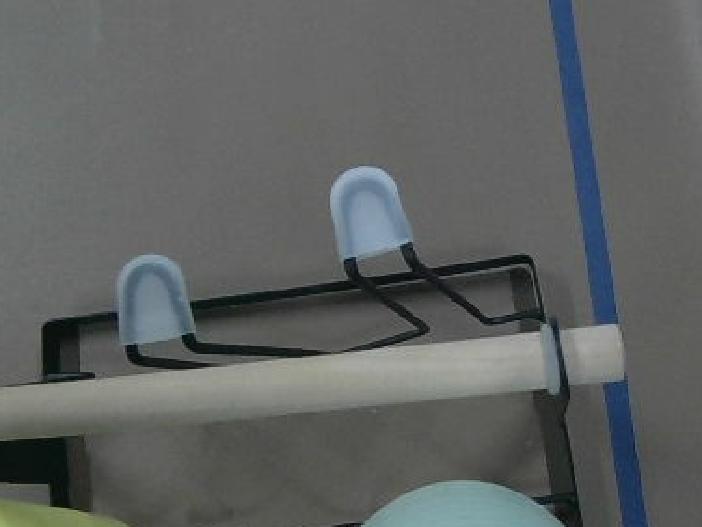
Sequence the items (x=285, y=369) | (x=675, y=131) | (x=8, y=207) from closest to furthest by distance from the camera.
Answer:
(x=285, y=369) → (x=675, y=131) → (x=8, y=207)

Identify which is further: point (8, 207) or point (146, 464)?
point (8, 207)

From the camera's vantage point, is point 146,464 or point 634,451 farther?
point 146,464

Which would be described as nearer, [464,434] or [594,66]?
[464,434]

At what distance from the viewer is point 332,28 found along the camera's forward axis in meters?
0.433

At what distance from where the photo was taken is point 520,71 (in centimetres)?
40.7

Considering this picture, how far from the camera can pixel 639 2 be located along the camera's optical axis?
1.321ft

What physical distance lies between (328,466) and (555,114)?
192 mm

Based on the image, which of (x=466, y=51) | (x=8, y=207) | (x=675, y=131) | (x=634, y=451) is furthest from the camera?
(x=8, y=207)

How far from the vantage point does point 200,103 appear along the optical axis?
43.8 centimetres

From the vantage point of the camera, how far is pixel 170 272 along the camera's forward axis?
0.797 ft

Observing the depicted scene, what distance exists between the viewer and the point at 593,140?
1.286 ft

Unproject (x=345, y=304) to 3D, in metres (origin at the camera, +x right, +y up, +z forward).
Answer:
(-0.002, -0.019, 0.399)

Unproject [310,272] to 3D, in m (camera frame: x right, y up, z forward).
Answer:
(-0.019, -0.004, 0.406)

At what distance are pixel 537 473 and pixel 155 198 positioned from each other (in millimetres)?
223

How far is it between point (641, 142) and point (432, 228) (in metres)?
0.102

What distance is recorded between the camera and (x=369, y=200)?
0.236 metres

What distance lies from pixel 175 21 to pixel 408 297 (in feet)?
0.617

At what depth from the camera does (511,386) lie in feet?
0.653

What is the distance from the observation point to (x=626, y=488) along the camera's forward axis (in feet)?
1.159

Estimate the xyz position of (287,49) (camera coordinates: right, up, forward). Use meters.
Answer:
(-0.031, 0.105, 0.435)

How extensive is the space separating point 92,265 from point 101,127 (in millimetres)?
71

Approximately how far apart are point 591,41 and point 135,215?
0.765 feet
